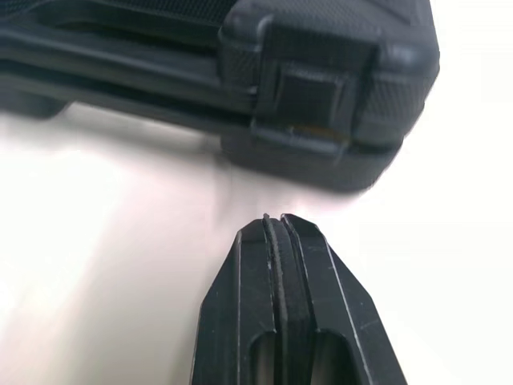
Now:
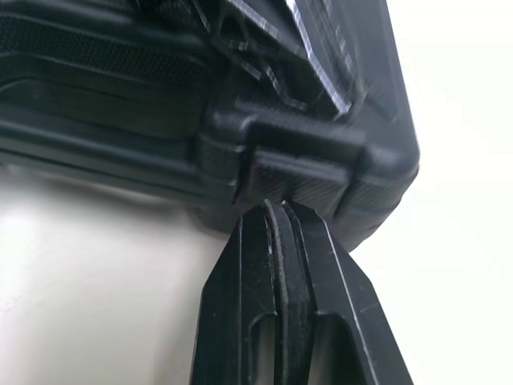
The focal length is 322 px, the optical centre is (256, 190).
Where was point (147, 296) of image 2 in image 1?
[173, 197]
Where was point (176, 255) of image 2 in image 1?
[201, 166]
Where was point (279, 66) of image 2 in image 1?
out of view
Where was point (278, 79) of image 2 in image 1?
out of view
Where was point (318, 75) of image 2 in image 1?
out of view
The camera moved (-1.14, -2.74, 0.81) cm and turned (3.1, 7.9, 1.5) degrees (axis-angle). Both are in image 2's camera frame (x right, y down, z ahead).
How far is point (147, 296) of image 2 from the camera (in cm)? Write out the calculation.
Same point in image 1: (173, 197)
Lens distortion: small
With the camera's turn undone = (173, 197) rotated by (-3.1, -7.9, -1.5) degrees = (124, 218)
Shift in y = 218 - 296 = -78 px
Pixels from centre = 218 - 190 = 28 px
Depth = (focal length × move down - pixels from centre × move ahead) / shift = (322 × (-2.74) - 28 × 0.81) / (-78) = (-882.28 - 22.68) / (-78) = -904.96 / (-78) = 11.6 cm
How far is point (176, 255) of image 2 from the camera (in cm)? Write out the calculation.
Same point in image 1: (201, 166)
Lens distortion: small
With the camera's turn undone = (201, 166) rotated by (-3.1, -7.9, -1.5) degrees = (154, 185)
Shift in y = 185 - 255 = -70 px
Pixels from centre = 185 - 190 = -5 px
Depth = (focal length × move down - pixels from centre × move ahead) / shift = (322 × (-2.74) - (-5) × 0.81) / (-70) = (-882.28 - (-4.05)) / (-70) = -878.23 / (-70) = 12.5 cm
